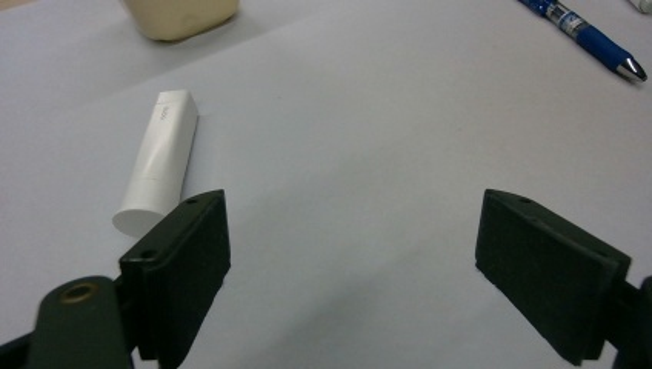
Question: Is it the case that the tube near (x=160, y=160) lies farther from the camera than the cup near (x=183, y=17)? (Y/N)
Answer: N

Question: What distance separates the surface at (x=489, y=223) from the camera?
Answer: I'd estimate 8.9 cm.

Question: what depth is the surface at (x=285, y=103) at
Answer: Maybe 21.5 cm.

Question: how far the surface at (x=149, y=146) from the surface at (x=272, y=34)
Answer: The distance is about 14.5 cm.

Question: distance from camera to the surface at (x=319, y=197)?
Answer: Estimated at 17.2 cm.

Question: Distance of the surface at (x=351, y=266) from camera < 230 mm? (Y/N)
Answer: Y

